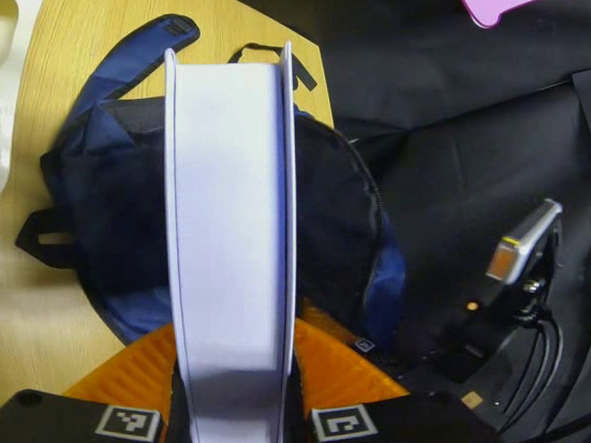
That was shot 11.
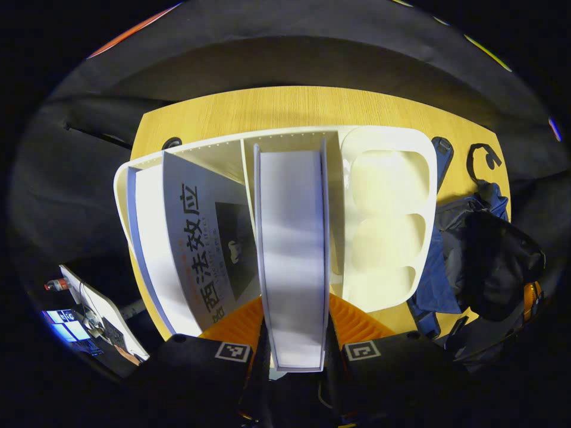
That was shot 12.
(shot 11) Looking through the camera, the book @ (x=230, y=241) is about 3.9 inches away.
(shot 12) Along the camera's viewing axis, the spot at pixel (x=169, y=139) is 13.7 inches out.
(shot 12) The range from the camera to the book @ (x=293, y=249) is 3.9 inches.
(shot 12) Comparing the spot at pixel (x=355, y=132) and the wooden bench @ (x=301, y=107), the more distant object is the wooden bench @ (x=301, y=107).
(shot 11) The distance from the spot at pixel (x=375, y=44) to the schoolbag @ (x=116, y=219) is 25.2 inches.
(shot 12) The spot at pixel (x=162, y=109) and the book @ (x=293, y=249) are 21.3 inches apart.
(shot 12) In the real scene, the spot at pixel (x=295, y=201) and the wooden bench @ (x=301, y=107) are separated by 12.9 inches, point to point.
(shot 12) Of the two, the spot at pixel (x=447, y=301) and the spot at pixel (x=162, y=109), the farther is the spot at pixel (x=162, y=109).
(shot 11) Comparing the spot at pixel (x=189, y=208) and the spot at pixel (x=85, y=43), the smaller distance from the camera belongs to the spot at pixel (x=189, y=208).
